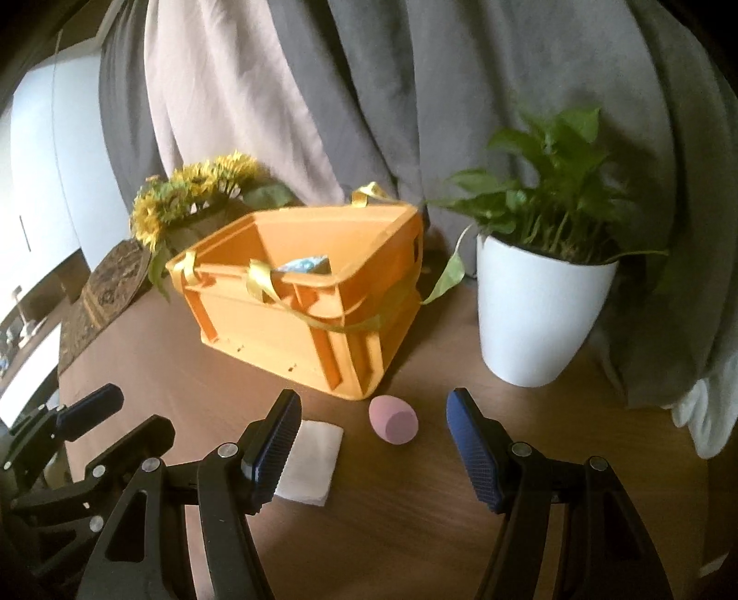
the green plant at [565, 173] camera depth	13.3 centimeters
camera range to the cloth at [312, 462]	22.5 centimeters
the pink egg-shaped sponge at [393, 419] physical width	4.3 centimeters
distance camera to the pink egg-shaped sponge at [393, 419]	22.6 centimeters
